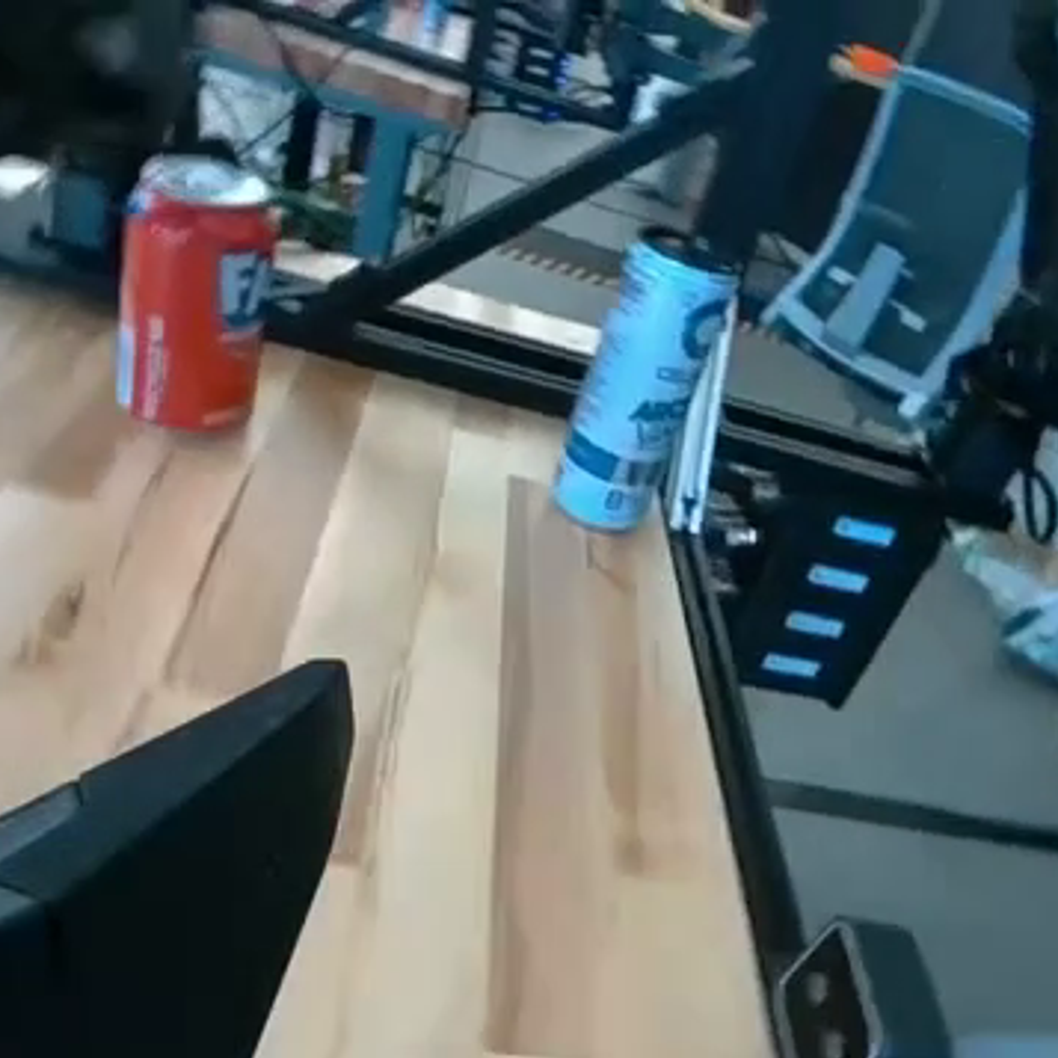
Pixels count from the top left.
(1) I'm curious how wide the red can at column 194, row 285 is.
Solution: 6.5 cm
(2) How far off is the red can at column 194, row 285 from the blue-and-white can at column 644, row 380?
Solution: 21.8 cm
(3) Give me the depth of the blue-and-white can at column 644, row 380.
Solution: 49.3 cm
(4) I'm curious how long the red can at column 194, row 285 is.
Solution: 13.0 cm
